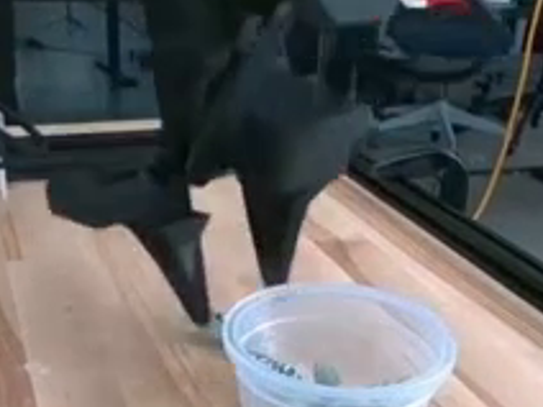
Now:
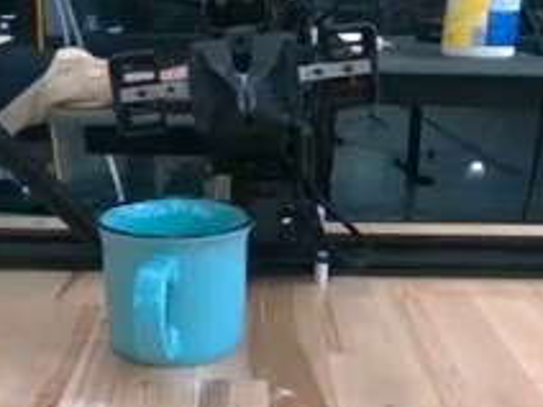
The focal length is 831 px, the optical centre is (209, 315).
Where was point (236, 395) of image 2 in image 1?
out of view
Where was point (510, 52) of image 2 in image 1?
out of view
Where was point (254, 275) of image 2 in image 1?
out of view
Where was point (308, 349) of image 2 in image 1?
out of view
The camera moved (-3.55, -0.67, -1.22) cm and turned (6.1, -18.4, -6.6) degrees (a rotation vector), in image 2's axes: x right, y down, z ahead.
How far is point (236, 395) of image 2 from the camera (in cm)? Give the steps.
Match in image 1: out of view, so can't triangulate
Estimated depth ≈ 53.2 cm
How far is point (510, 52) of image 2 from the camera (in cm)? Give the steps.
Match in image 1: out of view, so can't triangulate
Estimated depth ≈ 129.5 cm
